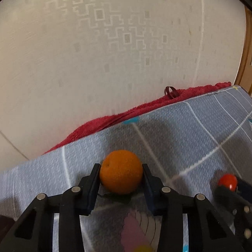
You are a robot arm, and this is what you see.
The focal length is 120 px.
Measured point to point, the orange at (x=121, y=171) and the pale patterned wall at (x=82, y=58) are 13 centimetres apart.
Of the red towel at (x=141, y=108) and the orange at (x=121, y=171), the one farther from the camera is the red towel.
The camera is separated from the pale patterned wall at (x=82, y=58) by 11 centimetres.
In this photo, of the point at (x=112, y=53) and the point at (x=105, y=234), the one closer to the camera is the point at (x=105, y=234).
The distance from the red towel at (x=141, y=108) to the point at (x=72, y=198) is 17 centimetres.
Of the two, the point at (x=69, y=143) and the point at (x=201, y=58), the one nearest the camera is the point at (x=69, y=143).
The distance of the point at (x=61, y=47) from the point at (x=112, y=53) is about 6 centimetres.
